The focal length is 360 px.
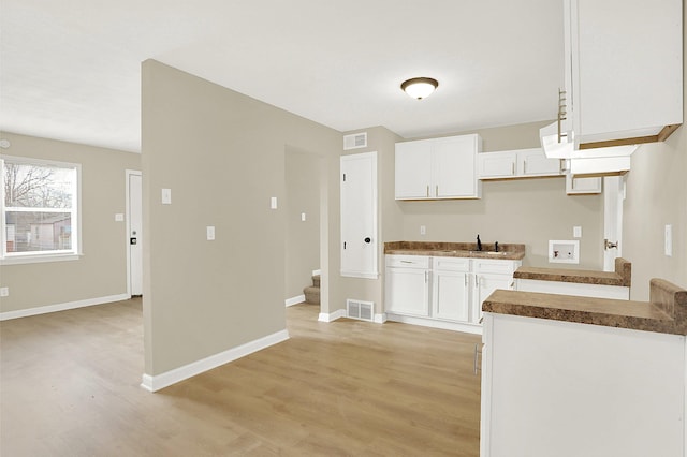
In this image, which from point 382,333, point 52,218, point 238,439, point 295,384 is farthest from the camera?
point 52,218

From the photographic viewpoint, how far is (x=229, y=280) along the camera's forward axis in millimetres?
3266

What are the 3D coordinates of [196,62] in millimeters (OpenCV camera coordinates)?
(-1107, -1253, 2736)

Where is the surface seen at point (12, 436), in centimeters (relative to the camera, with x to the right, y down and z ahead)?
(-193, 121, 211)

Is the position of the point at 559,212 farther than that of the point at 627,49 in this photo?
Yes

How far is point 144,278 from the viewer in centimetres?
269

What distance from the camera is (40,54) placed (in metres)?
2.60

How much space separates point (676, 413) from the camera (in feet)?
3.66

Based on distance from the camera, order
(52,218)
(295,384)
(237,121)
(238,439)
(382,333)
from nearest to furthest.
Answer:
(238,439)
(295,384)
(237,121)
(382,333)
(52,218)

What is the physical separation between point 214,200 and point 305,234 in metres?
2.73

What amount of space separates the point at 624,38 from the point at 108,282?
6.61m

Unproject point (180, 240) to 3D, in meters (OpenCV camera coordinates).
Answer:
(-1.29, 0.10, 2.86)

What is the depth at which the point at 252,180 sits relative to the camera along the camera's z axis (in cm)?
347

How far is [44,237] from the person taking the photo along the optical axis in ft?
16.7

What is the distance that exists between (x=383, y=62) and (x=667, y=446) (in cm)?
263

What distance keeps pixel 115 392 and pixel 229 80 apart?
8.50 feet

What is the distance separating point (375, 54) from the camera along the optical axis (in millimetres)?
2619

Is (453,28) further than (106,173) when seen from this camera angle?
No

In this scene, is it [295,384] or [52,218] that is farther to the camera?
[52,218]

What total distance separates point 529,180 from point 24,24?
470cm

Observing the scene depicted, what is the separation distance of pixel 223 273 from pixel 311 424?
1.54 meters

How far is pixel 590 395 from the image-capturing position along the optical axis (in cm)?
123

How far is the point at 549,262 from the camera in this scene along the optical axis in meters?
4.17
